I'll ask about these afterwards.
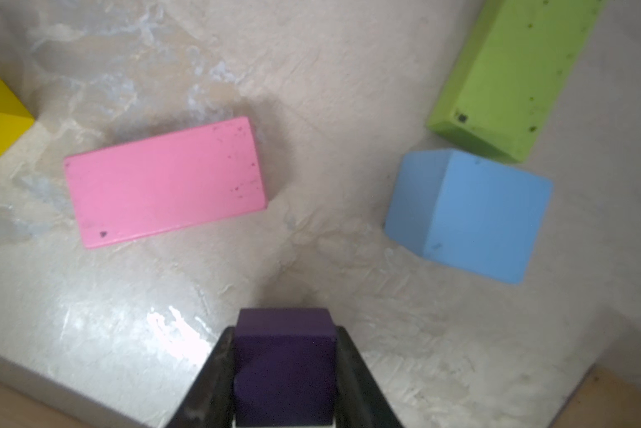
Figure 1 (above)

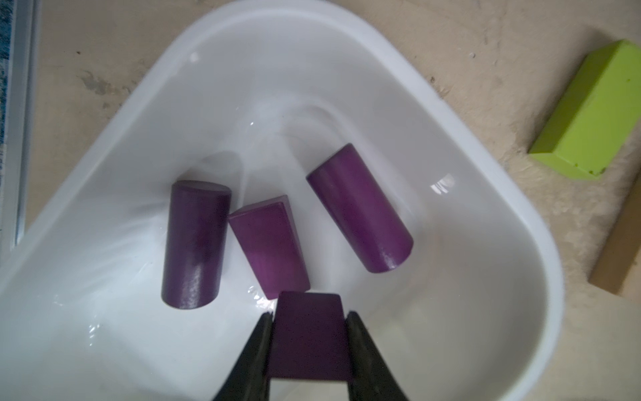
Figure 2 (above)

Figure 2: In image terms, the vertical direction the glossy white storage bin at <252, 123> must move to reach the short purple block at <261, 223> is down.
